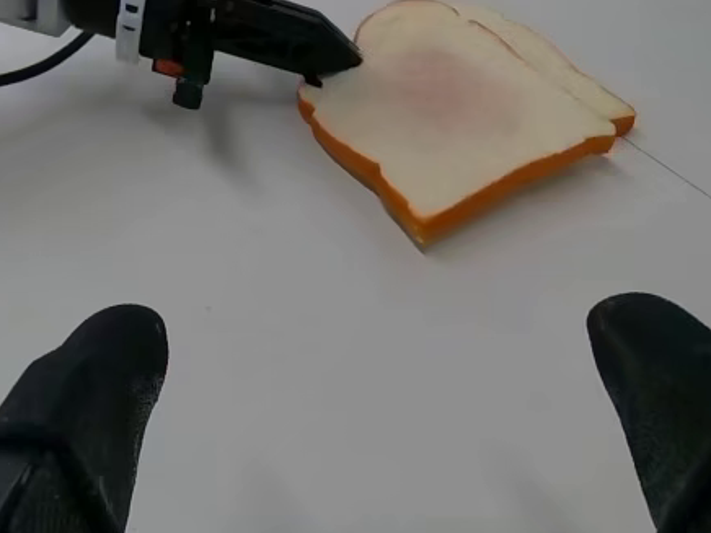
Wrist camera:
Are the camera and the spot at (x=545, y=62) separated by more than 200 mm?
Yes
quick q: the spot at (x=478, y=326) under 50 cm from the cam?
Yes
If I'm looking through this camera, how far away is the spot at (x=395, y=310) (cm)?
Approximately 25.2 cm.
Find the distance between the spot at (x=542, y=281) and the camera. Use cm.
The depth is 26.5 cm.
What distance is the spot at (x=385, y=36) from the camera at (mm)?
Around 365 mm.
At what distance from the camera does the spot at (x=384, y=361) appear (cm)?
23.7 cm or so.
